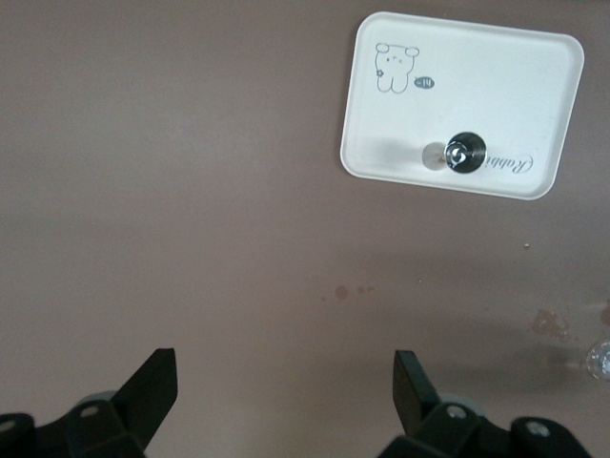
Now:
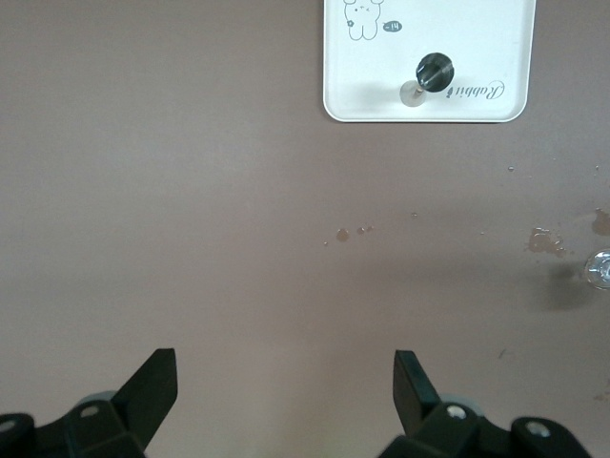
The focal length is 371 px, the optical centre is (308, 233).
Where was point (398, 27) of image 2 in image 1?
[431, 84]
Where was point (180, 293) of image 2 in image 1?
[165, 329]
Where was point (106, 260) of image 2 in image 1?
[89, 285]
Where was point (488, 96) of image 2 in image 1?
[514, 170]
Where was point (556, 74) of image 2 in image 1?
[588, 156]
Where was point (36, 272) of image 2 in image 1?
[13, 288]
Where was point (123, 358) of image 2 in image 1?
[97, 386]
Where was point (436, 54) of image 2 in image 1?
[469, 134]
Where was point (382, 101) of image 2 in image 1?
[402, 160]
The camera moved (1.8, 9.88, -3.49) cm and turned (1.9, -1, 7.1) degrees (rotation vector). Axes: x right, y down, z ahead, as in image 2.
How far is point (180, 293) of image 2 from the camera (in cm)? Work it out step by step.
In image 1: (165, 329)
Lens distortion: small
Corrected for the turn = (165, 329) rotated by (-1.9, 1, -7.1) degrees = (185, 358)
Parallax in y = 358 - 293 = 65 px
Pixels from centre = 358 - 233 = 125 px
Depth = (focal length * move down - pixels from centre * move ahead) / parallax = (371 * 9.88 - 125 * (-3.49)) / 65 = (3665.48 - (-436.25)) / 65 = 4101.73 / 65 = 63.1 cm
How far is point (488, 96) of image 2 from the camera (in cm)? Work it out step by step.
In image 1: (514, 170)
Lens distortion: small
Corrected for the turn = (514, 170) rotated by (-1.9, 1, -7.1) degrees = (513, 157)
Parallax in y = 157 - 96 = 61 px
Pixels from centre = 157 - 233 = -76 px
Depth = (focal length * move down - pixels from centre * move ahead) / parallax = (371 * 9.88 - (-76) * (-3.49)) / 61 = (3665.48 - 265.24) / 61 = 3400.24 / 61 = 55.7 cm
